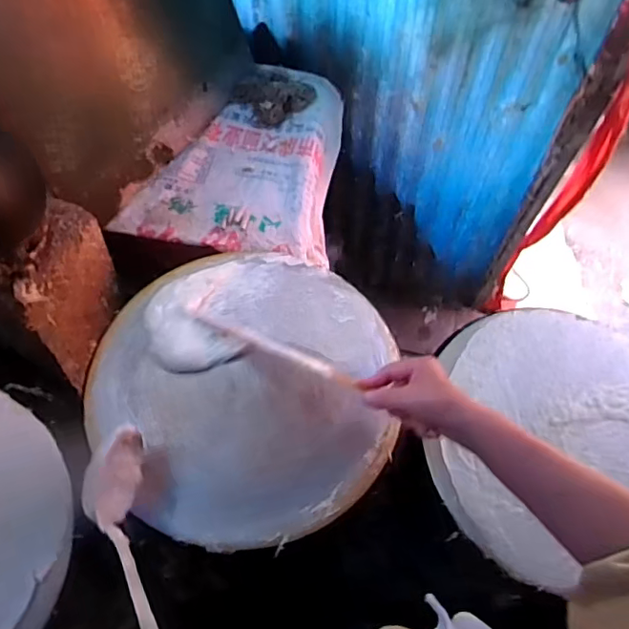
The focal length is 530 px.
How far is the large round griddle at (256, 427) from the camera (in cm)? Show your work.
Edge pixels: (84, 425), (400, 425)
Real span: about 38.2 cm
Span in the image = 400 - 84 = 316 px
Distance from the camera = focal length * real span / span in the image = 530 * 38.2 / 316 = 64.1 cm
